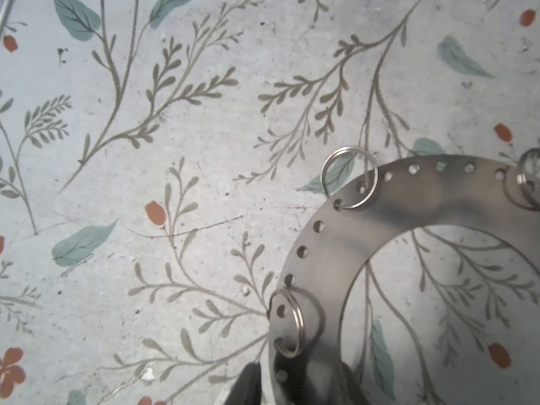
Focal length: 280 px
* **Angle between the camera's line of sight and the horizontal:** 78°
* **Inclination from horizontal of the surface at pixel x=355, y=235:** 3°
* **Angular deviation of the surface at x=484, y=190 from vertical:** 90°
